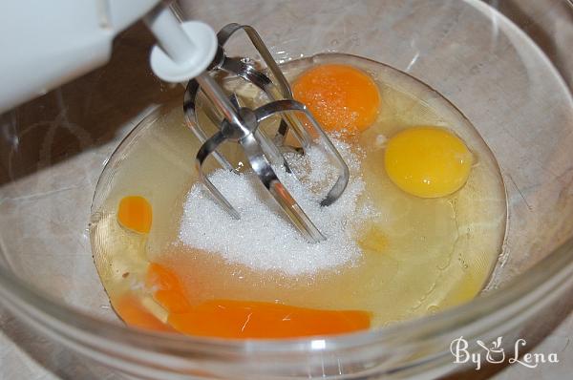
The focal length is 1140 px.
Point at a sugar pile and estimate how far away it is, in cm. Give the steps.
Pixel: (269, 220)
Edge pixels: (180, 229), (371, 208)
Size in pixels = √((371 − 180)² + (229 − 208)²) = 192 px
Physical size ≈ 8.6 cm
Distance from the camera = focal length × physical size / size in pixels = 1140 × 8.6 / 192 = 51.1 cm
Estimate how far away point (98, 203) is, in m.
0.54
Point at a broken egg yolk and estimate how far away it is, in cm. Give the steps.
Pixel: (244, 314)
Edge pixels: (120, 314), (367, 327)
Size in pixels = √((367 − 120)² + (327 − 314)²) = 247 px
Physical size ≈ 10.3 cm
Distance from the camera = focal length × physical size / size in pixels = 1140 × 10.3 / 247 = 47.5 cm
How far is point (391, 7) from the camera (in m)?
0.57
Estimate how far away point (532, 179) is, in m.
0.52
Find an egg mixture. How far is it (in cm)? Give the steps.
Pixel: (331, 289)
Edge pixels: (94, 255), (500, 180)
Size in pixels = √((500 − 94)² + (255 − 180)²) = 413 px
Physical size ≈ 18.8 cm
Distance from the camera = focal length × physical size / size in pixels = 1140 × 18.8 / 413 = 51.9 cm
